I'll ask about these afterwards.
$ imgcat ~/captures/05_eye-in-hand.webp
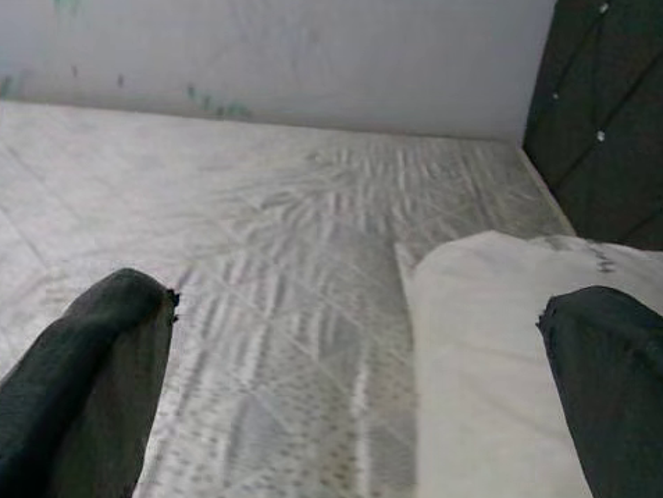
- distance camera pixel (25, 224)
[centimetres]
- ~90.6 centimetres.
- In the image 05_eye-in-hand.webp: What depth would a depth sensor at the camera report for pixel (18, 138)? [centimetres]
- ~122.6 centimetres.
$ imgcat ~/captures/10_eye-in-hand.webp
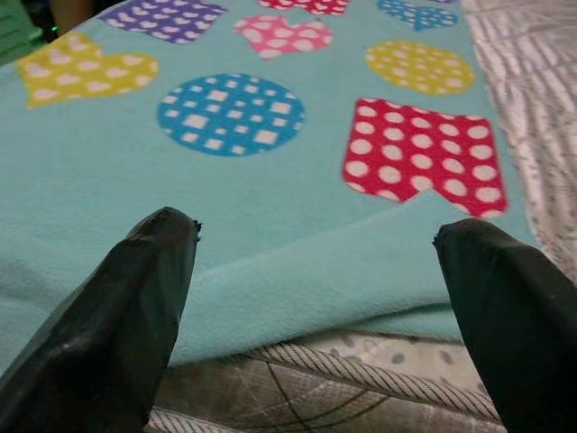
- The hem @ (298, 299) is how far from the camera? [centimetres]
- ~19.7 centimetres.
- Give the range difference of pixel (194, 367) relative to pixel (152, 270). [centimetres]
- ~12.2 centimetres.
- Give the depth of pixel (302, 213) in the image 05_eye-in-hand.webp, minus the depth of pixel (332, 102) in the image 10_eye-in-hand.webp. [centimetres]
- 63.7 centimetres.
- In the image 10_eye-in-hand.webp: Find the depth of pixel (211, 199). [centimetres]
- ~25.6 centimetres.
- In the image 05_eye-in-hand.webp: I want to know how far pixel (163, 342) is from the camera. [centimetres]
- ~9.5 centimetres.
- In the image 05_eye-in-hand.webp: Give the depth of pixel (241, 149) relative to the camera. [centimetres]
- ~124.0 centimetres.
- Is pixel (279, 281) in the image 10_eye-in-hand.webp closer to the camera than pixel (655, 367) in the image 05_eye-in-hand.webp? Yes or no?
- No.
